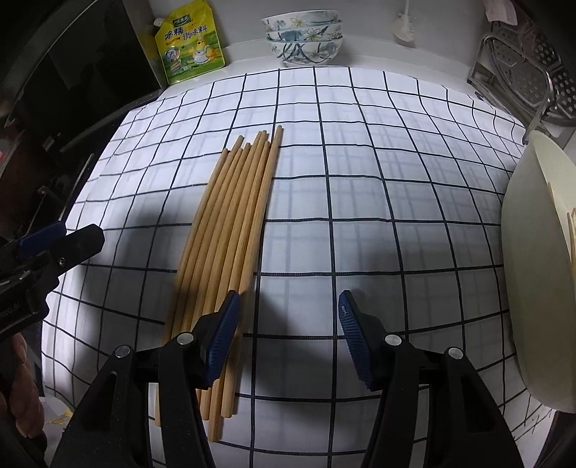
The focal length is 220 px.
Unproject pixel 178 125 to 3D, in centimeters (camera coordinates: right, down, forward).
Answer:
(-13.8, -15.1, 22.3)

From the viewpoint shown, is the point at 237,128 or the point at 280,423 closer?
the point at 280,423

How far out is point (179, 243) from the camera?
0.15 m

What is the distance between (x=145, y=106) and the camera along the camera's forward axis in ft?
0.85

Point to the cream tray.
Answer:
(533, 288)

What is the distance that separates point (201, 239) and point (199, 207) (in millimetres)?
29

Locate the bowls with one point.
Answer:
(304,36)

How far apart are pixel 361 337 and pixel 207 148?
0.21 metres

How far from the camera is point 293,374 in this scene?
11.2 cm

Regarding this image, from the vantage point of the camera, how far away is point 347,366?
0.363ft

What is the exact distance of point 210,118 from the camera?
219 mm

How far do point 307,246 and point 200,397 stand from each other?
0.398ft

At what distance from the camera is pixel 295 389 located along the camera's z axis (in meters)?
0.11

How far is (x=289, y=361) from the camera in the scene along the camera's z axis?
0.377 ft

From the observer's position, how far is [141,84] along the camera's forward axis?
10.71 inches

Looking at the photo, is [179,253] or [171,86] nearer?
[179,253]

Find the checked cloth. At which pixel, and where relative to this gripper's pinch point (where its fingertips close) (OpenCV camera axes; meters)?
[360,202], offset (0.051, -0.068, 0.025)

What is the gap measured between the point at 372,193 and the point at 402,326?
0.10 metres

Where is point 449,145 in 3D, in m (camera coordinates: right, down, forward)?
(0.175, -0.109, 0.176)

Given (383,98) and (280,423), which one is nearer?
(280,423)
